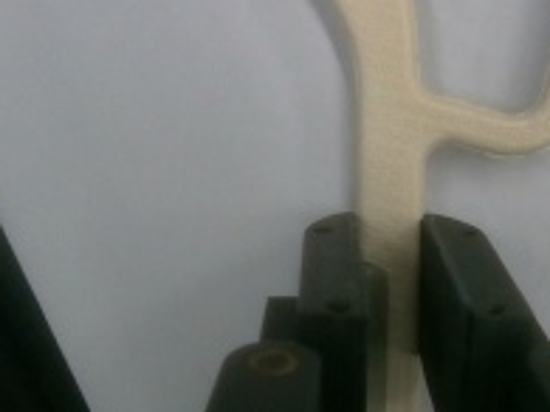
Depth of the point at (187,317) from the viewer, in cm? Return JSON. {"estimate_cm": 11.4}
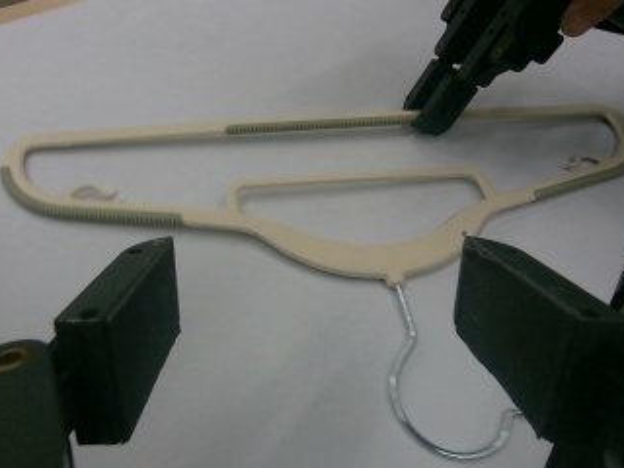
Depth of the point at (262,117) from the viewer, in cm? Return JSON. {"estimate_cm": 29.2}
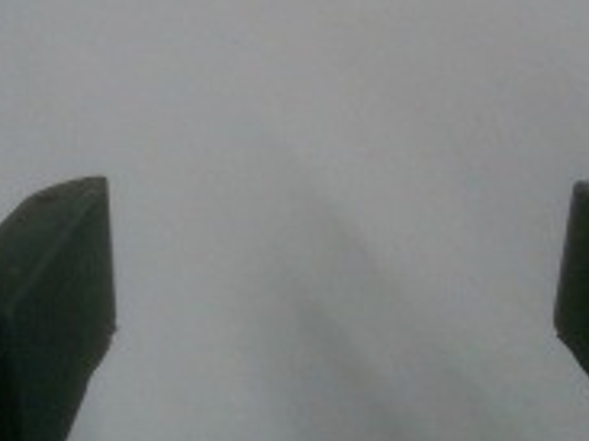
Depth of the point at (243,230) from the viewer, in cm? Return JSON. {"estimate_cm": 18.3}
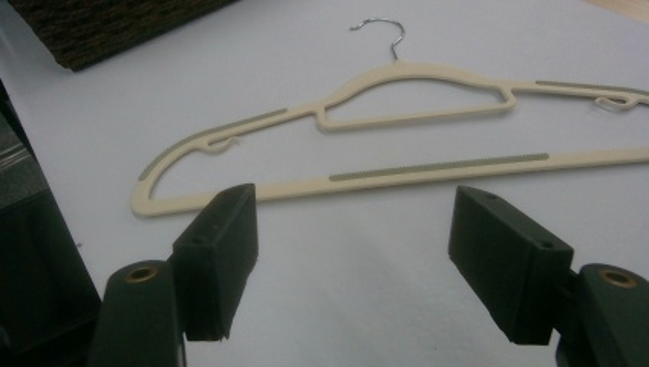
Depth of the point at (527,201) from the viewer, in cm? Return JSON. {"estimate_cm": 21.3}
